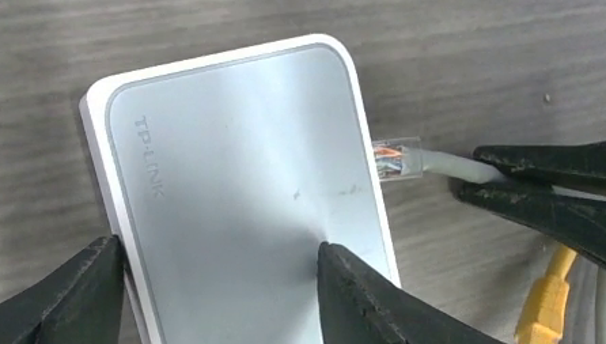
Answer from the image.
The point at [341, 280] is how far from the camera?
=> 11.7 cm.
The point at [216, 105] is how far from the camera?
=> 14.0 cm.
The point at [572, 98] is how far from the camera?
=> 22.4 cm.
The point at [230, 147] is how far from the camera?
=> 14.2 cm.
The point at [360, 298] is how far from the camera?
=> 10.3 cm.
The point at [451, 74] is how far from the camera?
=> 19.9 cm.
